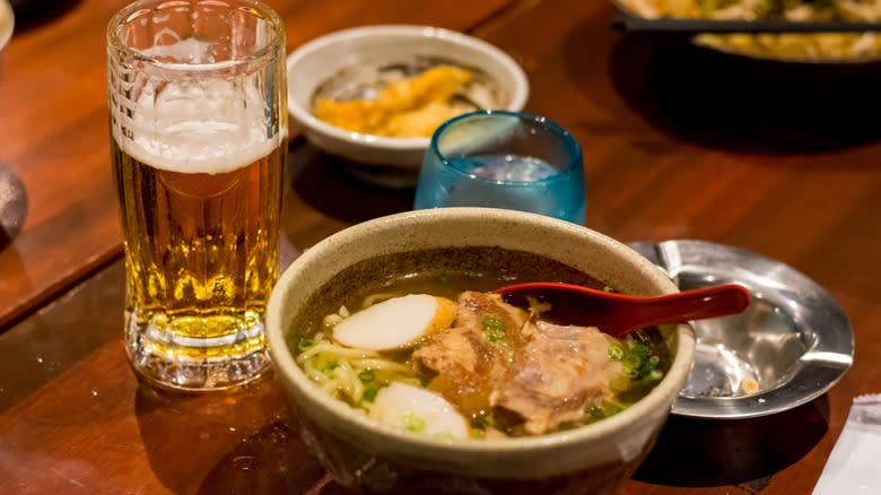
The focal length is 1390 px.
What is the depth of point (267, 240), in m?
0.62
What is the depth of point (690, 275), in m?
0.67
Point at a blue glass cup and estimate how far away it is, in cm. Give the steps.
Location: (504, 166)
Edges: (425, 159), (583, 173)
Apparent size = √((583 - 425)² + (173 - 159)²) = 159 px
Physical size ≈ 7.5 cm
Depth = focal length × physical size / apparent size = 1390 × 7.5 / 159 = 65.6 cm
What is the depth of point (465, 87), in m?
0.80
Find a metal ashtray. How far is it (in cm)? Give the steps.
Location: (758, 336)
Edges: (665, 243), (817, 394)
Apparent size = √((817 - 665)² + (394 - 243)²) = 214 px
Physical size ≈ 9.9 cm
Depth = focal length × physical size / apparent size = 1390 × 9.9 / 214 = 64.3 cm
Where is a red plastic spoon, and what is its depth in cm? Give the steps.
Location: (627, 306)
Edges: (494, 291), (749, 304)
Apparent size = √((749 - 494)² + (304 - 291)²) = 255 px
Physical size ≈ 10.0 cm
Depth = focal length × physical size / apparent size = 1390 × 10.0 / 255 = 54.5 cm
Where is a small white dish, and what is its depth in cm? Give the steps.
Location: (389, 52)
Edges: (289, 104), (515, 63)
Apparent size = √((515 - 289)² + (104 - 63)²) = 230 px
Physical size ≈ 13.1 cm
Depth = focal length × physical size / apparent size = 1390 × 13.1 / 230 = 79.2 cm
